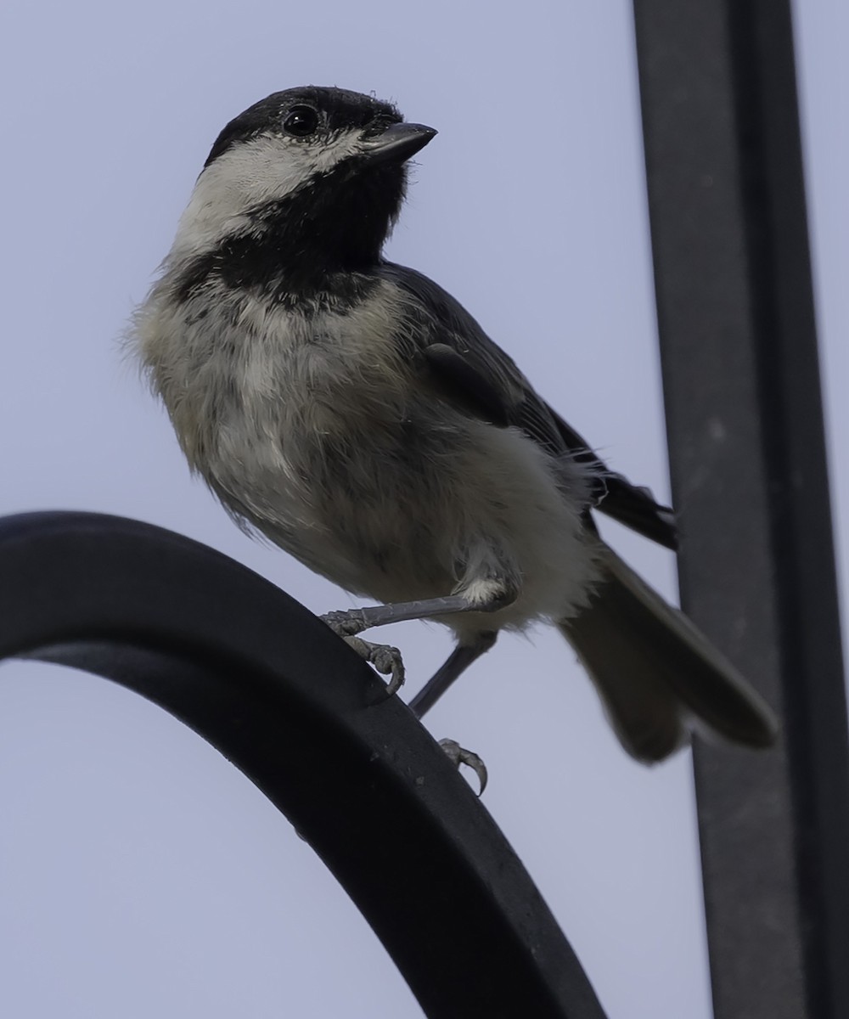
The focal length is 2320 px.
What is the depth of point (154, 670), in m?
0.216
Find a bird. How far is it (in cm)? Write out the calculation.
Pixel: (402, 427)
Opposite edges: (198, 177), (677, 748)
Apparent size = √((677 − 198)² + (748 − 177)²) = 745 px
Physical size ≈ 10.3 cm
Distance = focal length × physical size / apparent size = 2320 × 10.3 / 745 = 32.1 cm
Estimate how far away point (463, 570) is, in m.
0.319
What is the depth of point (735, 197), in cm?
23.1
